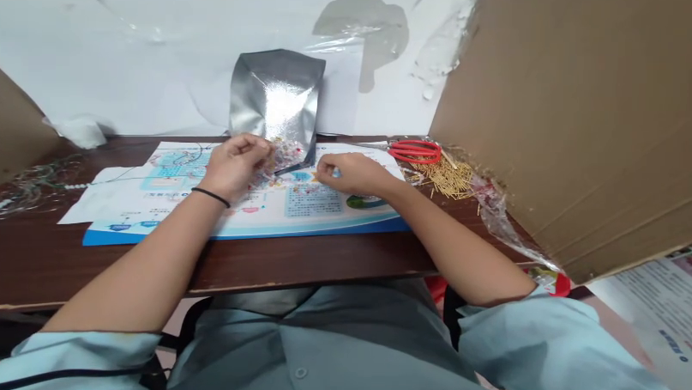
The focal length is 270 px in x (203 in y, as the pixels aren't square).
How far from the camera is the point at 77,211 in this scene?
0.364 meters

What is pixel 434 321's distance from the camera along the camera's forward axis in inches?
15.64

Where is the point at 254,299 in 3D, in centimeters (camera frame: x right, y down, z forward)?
(-14.3, 21.8, 42.6)

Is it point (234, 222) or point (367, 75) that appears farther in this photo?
point (367, 75)

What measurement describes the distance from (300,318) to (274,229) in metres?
0.180

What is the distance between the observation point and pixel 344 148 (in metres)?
0.538

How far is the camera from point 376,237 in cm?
37.3

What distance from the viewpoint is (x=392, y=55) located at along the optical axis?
0.455 meters

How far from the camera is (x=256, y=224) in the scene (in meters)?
0.362

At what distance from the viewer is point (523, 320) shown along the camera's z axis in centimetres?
22.1

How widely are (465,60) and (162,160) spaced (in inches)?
21.26

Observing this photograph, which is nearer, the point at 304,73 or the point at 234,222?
the point at 234,222

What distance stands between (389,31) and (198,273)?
518mm

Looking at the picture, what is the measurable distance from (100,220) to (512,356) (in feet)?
1.580

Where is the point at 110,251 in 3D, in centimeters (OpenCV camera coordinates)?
(-28.4, 9.0, 33.5)

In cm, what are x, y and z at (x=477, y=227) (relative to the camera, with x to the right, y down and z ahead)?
(18.7, 6.2, 38.1)

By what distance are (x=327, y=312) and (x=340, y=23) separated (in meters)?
0.565

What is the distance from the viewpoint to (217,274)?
0.999 feet

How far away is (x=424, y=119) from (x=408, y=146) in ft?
0.316

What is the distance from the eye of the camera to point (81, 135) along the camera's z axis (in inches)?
18.72
